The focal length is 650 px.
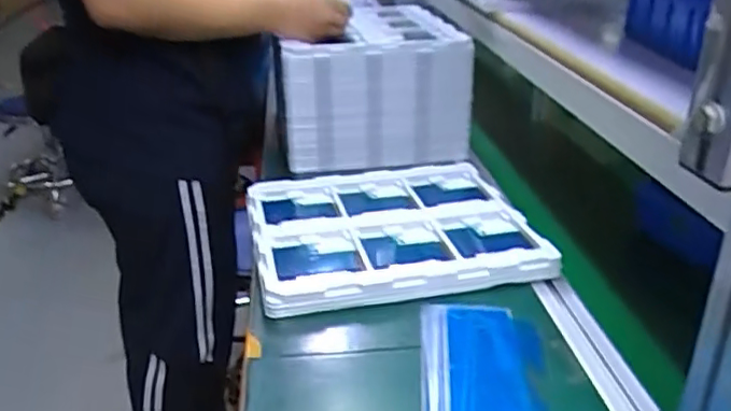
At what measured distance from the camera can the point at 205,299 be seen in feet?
3.60

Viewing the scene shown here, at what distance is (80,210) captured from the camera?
8.284 feet

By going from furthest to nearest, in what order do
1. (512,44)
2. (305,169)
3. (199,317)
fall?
(199,317) > (305,169) > (512,44)

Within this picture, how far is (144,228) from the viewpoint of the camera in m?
1.05

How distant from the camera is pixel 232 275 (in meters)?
1.34

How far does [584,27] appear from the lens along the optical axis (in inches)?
41.73

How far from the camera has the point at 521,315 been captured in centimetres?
64.9

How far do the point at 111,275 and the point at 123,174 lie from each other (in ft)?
5.27

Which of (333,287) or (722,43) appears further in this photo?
(333,287)

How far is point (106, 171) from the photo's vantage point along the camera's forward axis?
986mm

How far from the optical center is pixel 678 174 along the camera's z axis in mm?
753

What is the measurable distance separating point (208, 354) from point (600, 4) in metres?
0.88

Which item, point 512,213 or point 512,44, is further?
point 512,44

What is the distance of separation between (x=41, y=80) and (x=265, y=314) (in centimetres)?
55.7

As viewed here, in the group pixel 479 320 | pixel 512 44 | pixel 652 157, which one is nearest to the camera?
pixel 479 320

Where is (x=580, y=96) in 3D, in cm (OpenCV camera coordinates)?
(31.1, -15.8, 93.1)

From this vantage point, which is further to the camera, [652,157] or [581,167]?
[581,167]

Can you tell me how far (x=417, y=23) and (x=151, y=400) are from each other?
0.80 meters

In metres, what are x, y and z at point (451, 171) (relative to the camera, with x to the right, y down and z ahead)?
(0.119, -0.047, 0.890)

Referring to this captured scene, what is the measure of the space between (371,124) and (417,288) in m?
0.35

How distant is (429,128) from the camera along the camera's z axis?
91.1 cm

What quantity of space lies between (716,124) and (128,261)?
3.217 ft

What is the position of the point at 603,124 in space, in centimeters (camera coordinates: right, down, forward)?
(35.5, -12.1, 96.1)
